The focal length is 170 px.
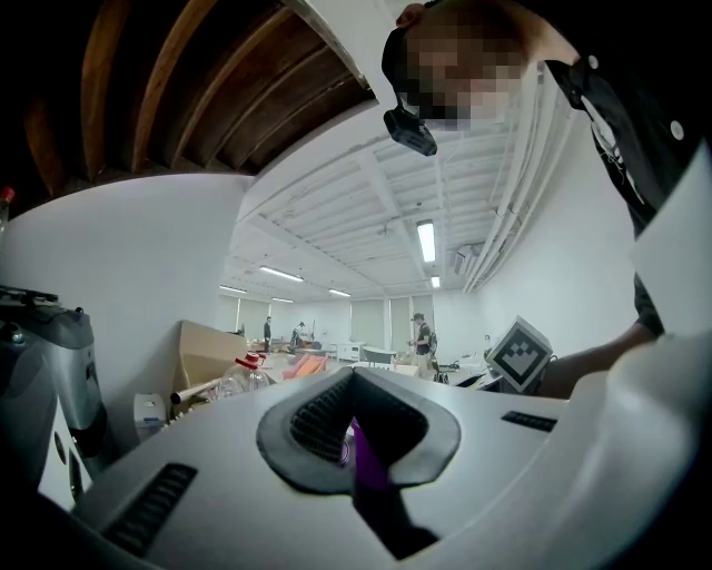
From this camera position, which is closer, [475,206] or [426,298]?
[475,206]

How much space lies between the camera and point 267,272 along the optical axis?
352.0 centimetres

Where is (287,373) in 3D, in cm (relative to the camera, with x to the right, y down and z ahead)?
(-120.3, 164.5, 281.4)

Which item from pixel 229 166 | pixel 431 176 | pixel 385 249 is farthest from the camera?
pixel 385 249

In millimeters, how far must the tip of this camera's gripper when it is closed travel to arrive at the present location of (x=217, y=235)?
1543

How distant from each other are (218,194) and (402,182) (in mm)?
1738

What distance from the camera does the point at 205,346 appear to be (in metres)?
0.884

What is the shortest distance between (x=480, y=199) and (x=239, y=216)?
2.912m

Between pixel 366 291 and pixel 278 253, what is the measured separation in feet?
8.734

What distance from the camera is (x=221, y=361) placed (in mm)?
959

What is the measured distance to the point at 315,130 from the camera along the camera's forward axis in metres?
0.950

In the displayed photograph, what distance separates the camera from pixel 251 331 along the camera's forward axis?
501.4cm

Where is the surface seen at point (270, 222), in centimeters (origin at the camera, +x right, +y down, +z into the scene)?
(-118.2, -92.7, 222.3)

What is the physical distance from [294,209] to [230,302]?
4.506 meters

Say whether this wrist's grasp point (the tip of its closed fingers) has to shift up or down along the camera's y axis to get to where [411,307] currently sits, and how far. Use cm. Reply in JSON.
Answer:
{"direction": "down", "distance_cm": 60.2}

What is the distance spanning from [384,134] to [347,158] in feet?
1.055

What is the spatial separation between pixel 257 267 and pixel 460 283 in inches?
198.37

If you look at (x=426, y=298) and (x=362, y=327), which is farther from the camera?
(x=362, y=327)

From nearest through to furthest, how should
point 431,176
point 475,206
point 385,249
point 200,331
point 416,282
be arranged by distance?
point 200,331
point 431,176
point 475,206
point 385,249
point 416,282

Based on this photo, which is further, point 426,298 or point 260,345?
point 260,345

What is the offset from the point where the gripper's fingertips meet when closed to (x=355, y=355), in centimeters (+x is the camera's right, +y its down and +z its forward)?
(10.9, 239.2, 547.0)

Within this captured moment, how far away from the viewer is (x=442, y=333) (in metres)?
4.199

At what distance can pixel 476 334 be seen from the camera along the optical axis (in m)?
3.781

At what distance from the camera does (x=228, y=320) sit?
4.663m

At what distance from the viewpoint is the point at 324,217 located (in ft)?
7.259

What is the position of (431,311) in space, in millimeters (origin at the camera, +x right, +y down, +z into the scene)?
(2226, 723, 4442)

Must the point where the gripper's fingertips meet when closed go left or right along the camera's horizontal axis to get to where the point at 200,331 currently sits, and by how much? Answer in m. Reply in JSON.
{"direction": "left", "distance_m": 1.060}
